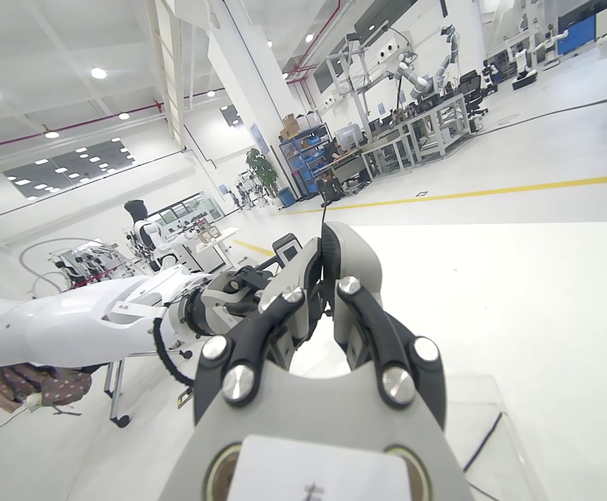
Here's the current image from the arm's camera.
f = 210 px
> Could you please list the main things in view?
Gripper, white robotic arm, white surface, workbenches, shelves, chair, plant, pillar, yellow floor line, ceiling lights.
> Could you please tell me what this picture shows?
It shows a robot gripper in front of a white surface, with a white robotic arm to the left and a bright workshop full of equipment behind.
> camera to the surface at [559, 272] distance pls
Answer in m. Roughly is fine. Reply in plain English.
The distance from the camera to the surface at [559, 272] comes out to 0.3 m.
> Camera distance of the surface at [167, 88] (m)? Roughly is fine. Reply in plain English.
The surface at [167, 88] has a depth from the camera of 5.2 m.
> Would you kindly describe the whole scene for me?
The view looks along a grey and black two-fingered gripper, with a white surface to its right and a white robotic arm reaching in from the left. Beyond them is a spacious, tilted-looking indoor workshop with white walls, a pale floor marked by a yellow line, and ceiling lights. Workbenches, shelving, robotic equipment and a green plant can be seen in the background.
